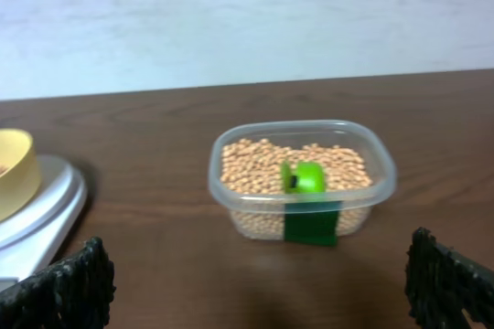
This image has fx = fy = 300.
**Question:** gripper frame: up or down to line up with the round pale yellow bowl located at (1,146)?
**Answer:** down

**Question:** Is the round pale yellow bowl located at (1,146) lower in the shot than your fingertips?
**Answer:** no

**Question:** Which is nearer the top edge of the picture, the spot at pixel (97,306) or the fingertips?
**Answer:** the fingertips

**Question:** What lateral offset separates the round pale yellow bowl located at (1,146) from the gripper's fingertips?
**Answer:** 10.6 in to the left

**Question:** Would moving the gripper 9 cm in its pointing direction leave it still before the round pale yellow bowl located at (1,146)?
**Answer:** yes

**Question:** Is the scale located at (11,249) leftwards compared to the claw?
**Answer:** yes

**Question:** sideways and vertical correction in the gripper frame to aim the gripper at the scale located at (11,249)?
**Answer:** 8.6 in to the left, 4.3 in down

